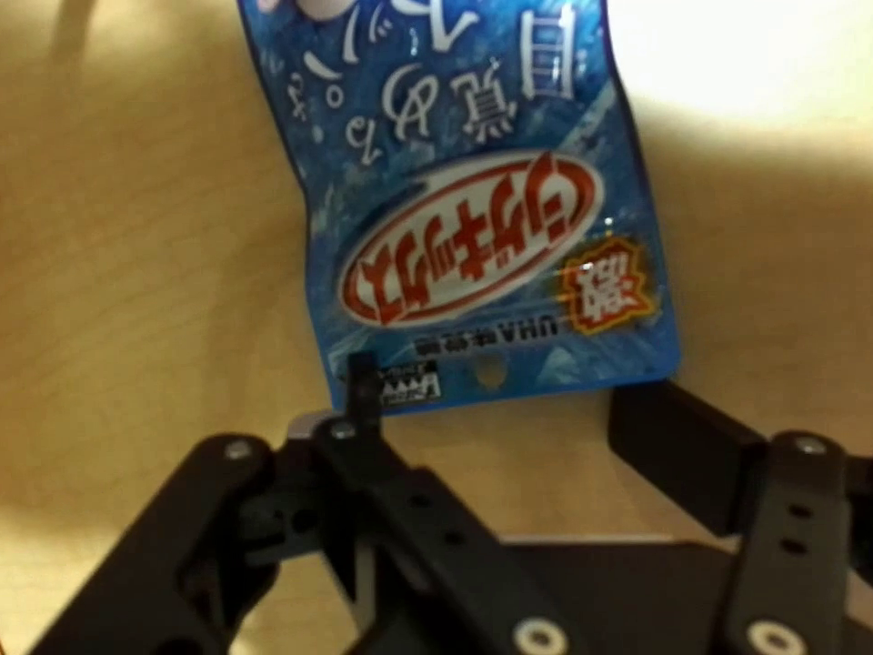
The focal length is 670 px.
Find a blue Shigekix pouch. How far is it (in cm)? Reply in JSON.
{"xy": [486, 271], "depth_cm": 15.5}
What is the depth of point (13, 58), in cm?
18.6
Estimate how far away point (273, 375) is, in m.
0.187
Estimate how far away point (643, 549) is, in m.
0.095
